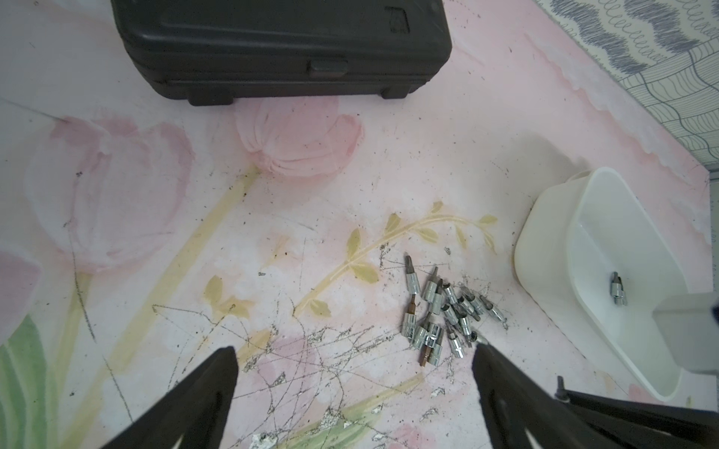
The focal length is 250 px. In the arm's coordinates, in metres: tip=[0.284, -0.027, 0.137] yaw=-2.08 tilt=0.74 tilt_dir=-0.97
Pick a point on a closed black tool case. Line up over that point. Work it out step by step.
Closed black tool case: at (272, 42)
Where the gripper would land: (300, 311)
Error right in the image ≈ -0.035 m
Error up in the image ≈ 0.160 m
Image right, in the arm's axes = (cos(yaw), sin(yaw)) = (cos(-2.08), sin(-2.08)) = (-0.487, -0.873)
Image up, in the arm's axes = (-sin(yaw), cos(yaw)) = (0.873, -0.487)
Move = error right * image right + error up * image up = -0.035 * (-0.487, -0.873) + 0.160 * (0.873, -0.487) = (0.157, -0.047) m
Goal = tip + move = (0.284, -0.027) + (0.157, -0.047) = (0.441, -0.074) m
Distance to move = sqrt(0.157^2 + (-0.047)^2) = 0.164 m
Lined up to begin with (within 0.02 m)? 0.164 >= 0.02, so no
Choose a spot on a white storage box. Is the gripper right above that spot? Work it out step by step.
White storage box: at (545, 240)
Where the gripper would land: (300, 311)
Error right in the image ≈ 0.245 m
Error up in the image ≈ 0.058 m
Image right, in the arm's axes = (cos(yaw), sin(yaw)) = (cos(-2.08), sin(-2.08)) = (-0.487, -0.873)
Image up, in the arm's axes = (-sin(yaw), cos(yaw)) = (0.873, -0.487)
Move = error right * image right + error up * image up = 0.245 * (-0.487, -0.873) + 0.058 * (0.873, -0.487) = (-0.069, -0.242) m
Goal = tip + move = (0.284, -0.027) + (-0.069, -0.242) = (0.215, -0.269) m
Distance to move = sqrt((-0.069)^2 + (-0.242)^2) = 0.252 m
Lined up (within 0.02 m)? 0.252 >= 0.02, so no
